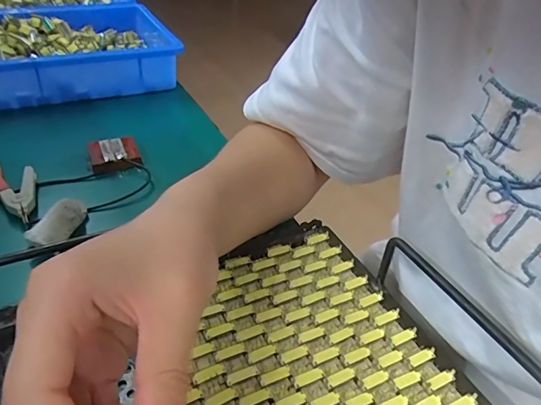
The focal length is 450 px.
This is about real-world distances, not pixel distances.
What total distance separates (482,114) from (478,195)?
0.154 ft

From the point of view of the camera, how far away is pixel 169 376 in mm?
168

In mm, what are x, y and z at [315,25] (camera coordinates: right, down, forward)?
(32, -126, 320)

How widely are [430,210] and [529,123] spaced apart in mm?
110

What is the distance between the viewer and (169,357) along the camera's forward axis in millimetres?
171

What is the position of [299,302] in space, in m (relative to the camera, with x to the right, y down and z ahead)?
(0.019, 0.068, 0.306)

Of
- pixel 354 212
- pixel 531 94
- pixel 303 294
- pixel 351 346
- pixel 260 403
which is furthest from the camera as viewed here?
pixel 354 212

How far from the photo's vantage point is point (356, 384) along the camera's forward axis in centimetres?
26.0

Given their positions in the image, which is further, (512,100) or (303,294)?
(303,294)

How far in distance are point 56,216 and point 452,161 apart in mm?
297

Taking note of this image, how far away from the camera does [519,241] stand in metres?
0.25

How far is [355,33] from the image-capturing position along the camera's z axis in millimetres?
283

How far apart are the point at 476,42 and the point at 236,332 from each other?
8.45 inches

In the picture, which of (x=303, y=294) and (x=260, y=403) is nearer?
(x=260, y=403)

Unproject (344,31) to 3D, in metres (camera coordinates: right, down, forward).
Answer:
(0.047, -0.109, 0.289)

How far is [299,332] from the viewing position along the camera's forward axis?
28.6cm

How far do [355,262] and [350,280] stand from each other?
0.02m

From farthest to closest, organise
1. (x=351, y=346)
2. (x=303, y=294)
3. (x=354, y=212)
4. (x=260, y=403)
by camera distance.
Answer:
1. (x=354, y=212)
2. (x=303, y=294)
3. (x=351, y=346)
4. (x=260, y=403)

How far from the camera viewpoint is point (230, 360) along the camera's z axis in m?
0.27

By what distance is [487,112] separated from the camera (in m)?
0.24

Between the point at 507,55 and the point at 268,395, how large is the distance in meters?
0.22

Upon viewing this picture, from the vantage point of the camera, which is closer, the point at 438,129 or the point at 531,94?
the point at 531,94

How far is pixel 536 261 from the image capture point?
0.25 metres
